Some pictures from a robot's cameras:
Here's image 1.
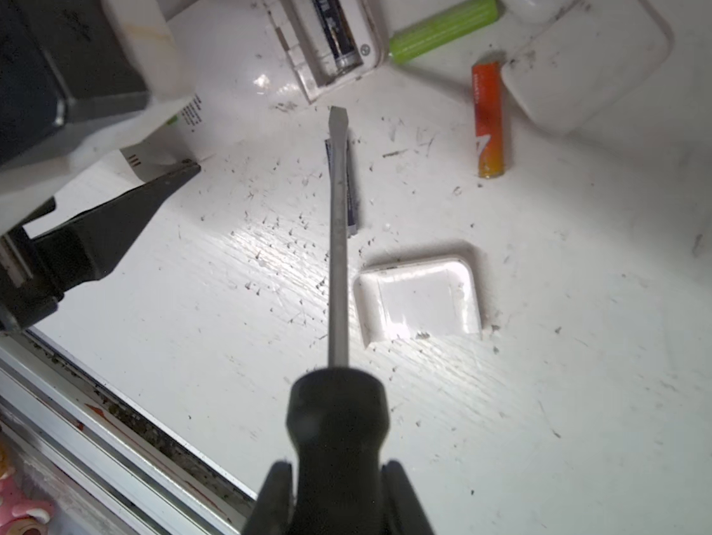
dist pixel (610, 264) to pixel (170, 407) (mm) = 251
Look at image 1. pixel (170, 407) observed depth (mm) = 268
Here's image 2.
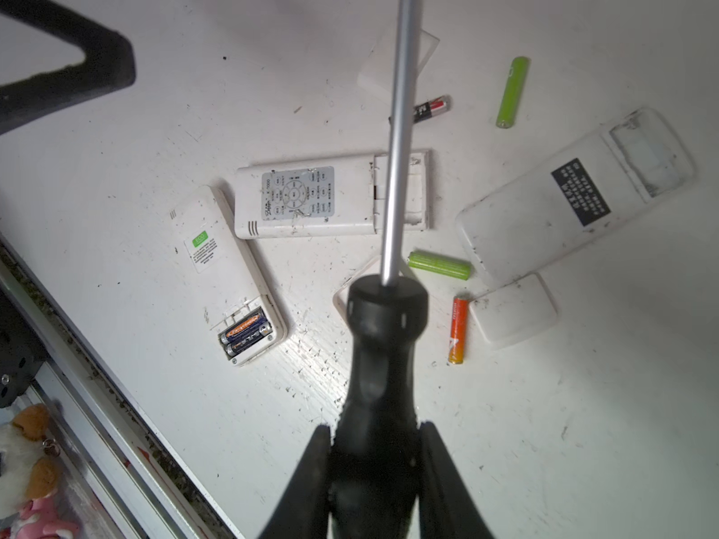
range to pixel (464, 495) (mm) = 61
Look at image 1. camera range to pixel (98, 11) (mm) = 82
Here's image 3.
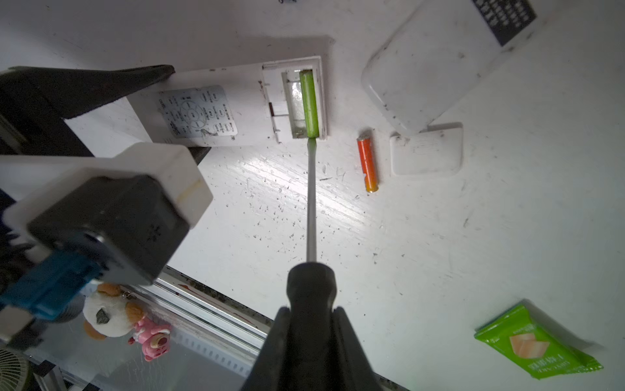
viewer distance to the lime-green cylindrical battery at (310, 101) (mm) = 152
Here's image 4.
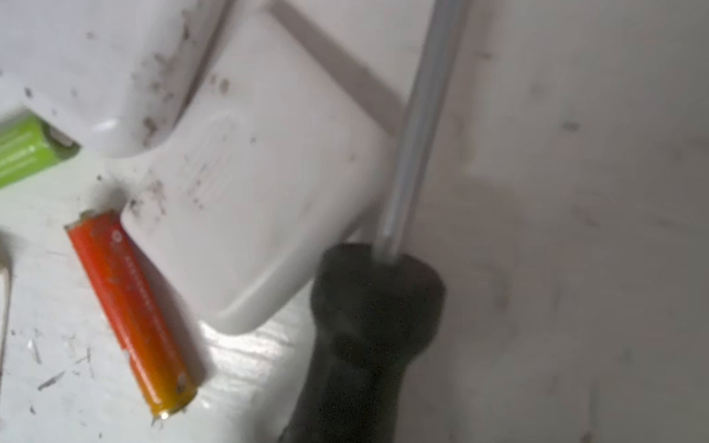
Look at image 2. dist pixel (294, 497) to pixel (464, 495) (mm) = 34
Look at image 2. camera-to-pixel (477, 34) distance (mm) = 214
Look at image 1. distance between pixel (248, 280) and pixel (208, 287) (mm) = 26
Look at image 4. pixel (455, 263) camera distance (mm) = 82
